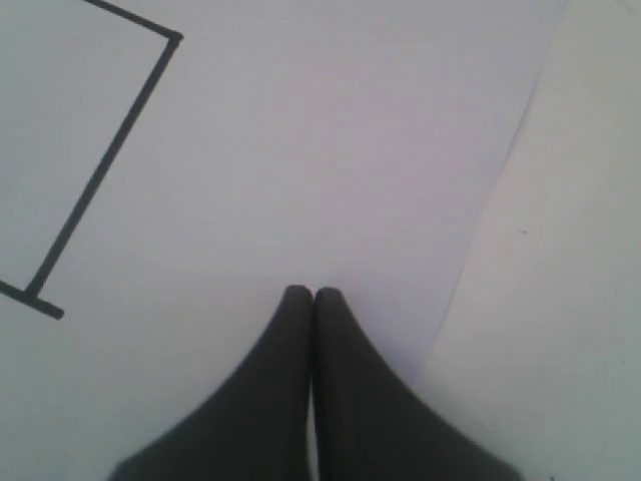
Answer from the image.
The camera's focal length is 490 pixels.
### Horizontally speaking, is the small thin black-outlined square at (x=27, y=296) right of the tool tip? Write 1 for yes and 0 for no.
0

